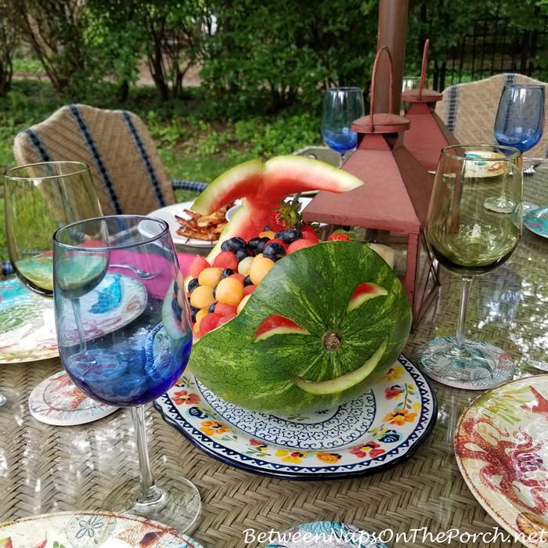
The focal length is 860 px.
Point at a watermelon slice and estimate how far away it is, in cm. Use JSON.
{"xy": [267, 190], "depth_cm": 97.5}
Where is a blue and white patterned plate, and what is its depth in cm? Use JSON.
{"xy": [309, 435], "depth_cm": 81.4}
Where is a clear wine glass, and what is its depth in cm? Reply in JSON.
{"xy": [126, 347], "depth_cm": 73.4}
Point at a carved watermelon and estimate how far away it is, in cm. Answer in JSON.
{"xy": [309, 332], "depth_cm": 77.9}
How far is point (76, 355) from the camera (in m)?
0.711
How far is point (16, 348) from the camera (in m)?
0.975
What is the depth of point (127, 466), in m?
0.812
